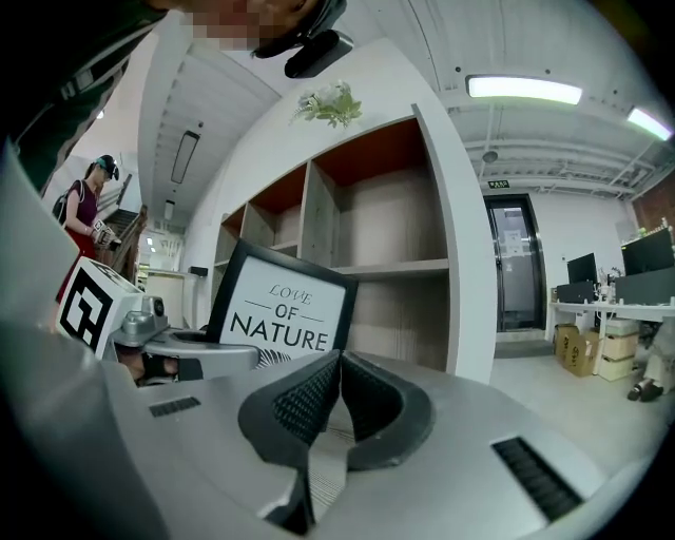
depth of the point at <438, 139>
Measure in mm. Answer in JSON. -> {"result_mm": 317}
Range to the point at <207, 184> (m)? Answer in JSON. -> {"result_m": 2.109}
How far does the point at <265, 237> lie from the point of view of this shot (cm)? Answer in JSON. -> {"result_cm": 57.5}
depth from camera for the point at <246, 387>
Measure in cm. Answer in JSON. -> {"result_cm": 5.2}
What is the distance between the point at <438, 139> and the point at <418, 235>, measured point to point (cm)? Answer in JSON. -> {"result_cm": 29.1}
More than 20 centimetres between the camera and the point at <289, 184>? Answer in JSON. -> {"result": true}
